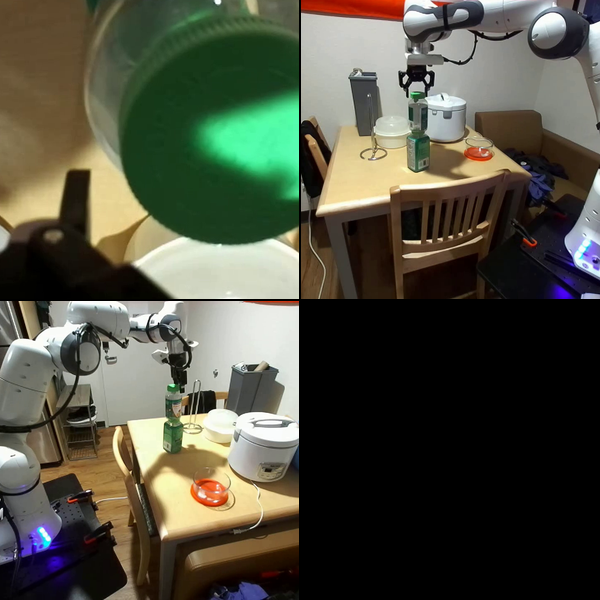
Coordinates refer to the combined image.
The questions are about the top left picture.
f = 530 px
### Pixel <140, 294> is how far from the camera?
93 millimeters

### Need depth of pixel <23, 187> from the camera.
553 millimeters

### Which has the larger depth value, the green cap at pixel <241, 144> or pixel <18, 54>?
pixel <18, 54>

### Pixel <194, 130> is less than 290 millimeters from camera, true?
yep

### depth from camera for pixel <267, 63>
122 millimeters

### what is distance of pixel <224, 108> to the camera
126 millimeters

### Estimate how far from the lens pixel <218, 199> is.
137 millimeters

